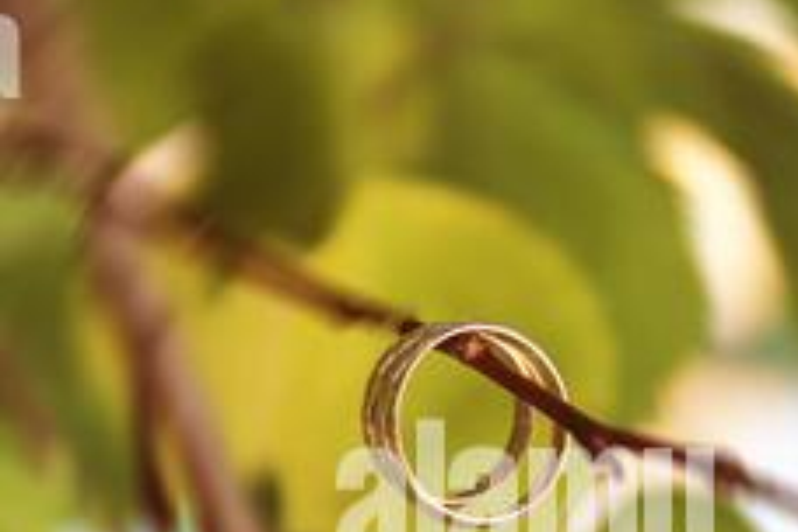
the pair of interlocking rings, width About 21 millimeters across.
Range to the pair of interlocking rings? Roughly 296 millimeters.
